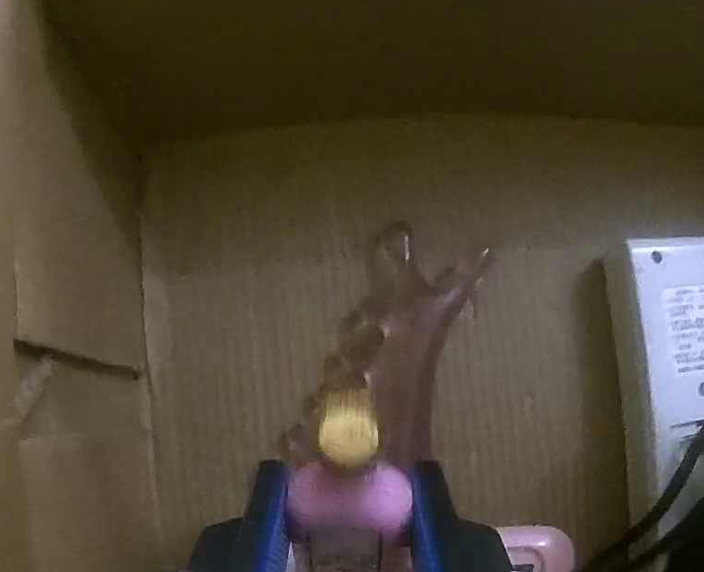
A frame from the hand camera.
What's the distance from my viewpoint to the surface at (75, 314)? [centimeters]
approx. 12 cm

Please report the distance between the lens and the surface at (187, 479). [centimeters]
approx. 16 cm

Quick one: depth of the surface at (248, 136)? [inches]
approx. 7 in

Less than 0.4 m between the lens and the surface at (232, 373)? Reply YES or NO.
YES

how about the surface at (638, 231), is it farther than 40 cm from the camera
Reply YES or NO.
NO

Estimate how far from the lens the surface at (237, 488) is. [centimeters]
approx. 16 cm

